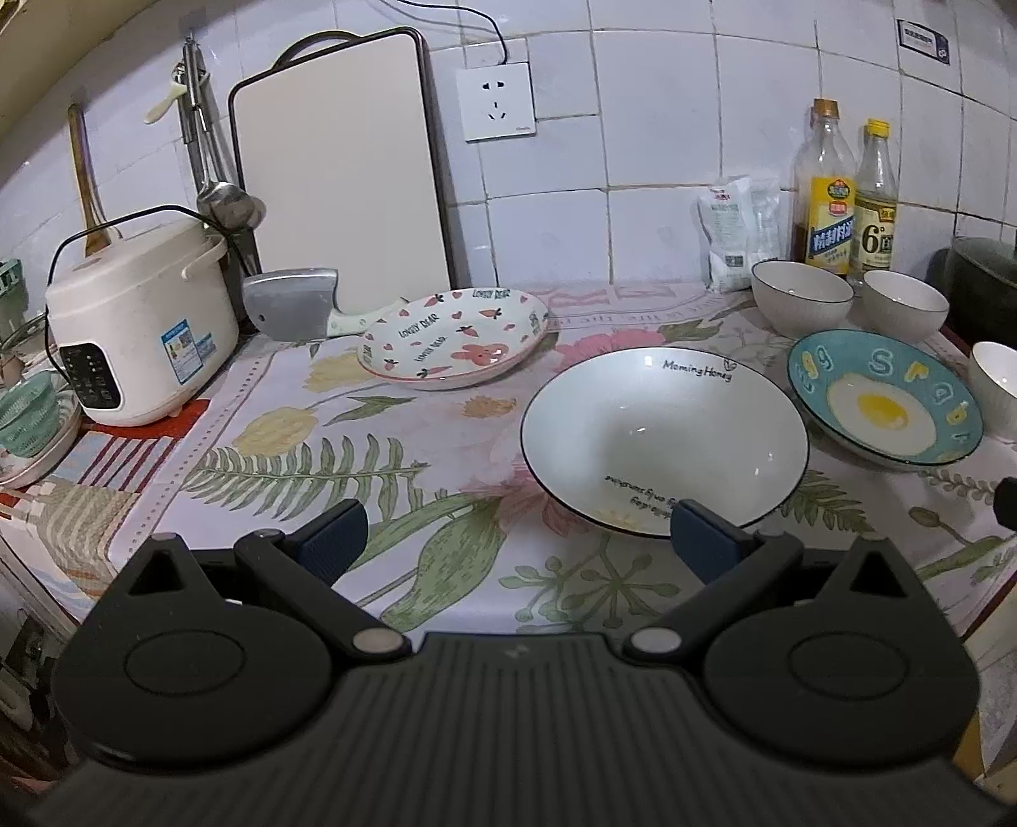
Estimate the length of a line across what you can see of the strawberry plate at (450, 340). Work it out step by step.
Physical size ≈ 19.7 cm
Edge pixels: (359, 361), (548, 318)
Apparent size = sqrt((548 - 359)^2 + (361 - 318)^2) = 194 px
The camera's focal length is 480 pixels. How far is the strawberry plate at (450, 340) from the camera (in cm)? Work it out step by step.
Distance from the camera = focal length * physical size / apparent size = 480 * 19.7 / 194 = 48.7 cm
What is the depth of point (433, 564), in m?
0.283
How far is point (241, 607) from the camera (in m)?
0.062
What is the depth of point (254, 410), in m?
0.464
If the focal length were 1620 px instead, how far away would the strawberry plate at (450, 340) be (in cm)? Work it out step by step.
Distance from the camera = focal length * physical size / apparent size = 1620 * 19.7 / 194 = 164.5 cm
